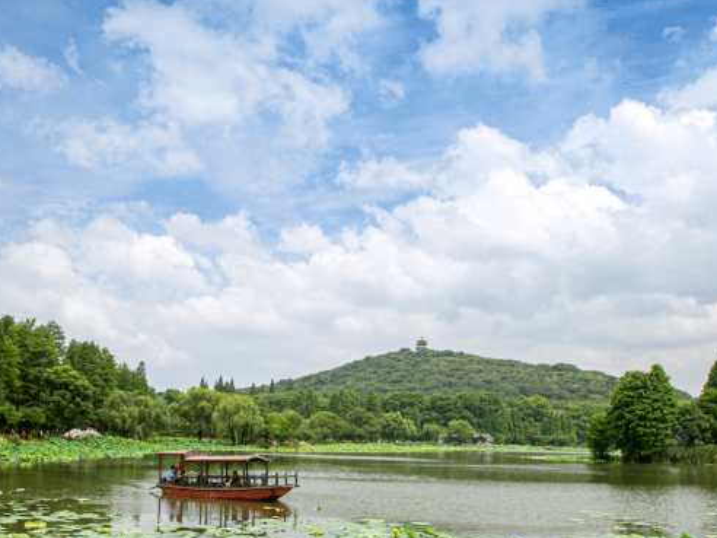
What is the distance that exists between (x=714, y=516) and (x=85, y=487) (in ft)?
62.8

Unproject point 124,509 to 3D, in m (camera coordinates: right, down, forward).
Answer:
(-6.06, 6.24, 15.34)

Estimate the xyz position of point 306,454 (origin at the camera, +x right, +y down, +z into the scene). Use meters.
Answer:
(-5.79, 20.33, 67.20)

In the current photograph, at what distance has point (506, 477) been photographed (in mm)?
35221

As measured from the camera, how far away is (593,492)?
26167 mm

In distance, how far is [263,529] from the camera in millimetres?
12936

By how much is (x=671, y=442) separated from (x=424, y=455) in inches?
1016

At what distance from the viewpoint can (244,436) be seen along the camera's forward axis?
68046 mm

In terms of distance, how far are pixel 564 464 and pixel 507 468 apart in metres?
11.6

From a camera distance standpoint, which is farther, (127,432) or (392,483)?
(127,432)

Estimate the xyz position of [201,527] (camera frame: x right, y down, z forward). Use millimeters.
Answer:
(-3446, 5681, 13122)

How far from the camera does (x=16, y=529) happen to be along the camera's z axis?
10347 mm

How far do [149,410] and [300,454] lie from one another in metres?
17.4

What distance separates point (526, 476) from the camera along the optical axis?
36732 mm

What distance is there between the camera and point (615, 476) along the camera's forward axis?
37.9 m

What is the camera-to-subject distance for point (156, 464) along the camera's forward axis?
3687cm

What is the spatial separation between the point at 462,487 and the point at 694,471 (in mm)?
24480

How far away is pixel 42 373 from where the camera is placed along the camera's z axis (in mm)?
50361

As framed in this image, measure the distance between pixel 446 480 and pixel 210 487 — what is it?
616 inches
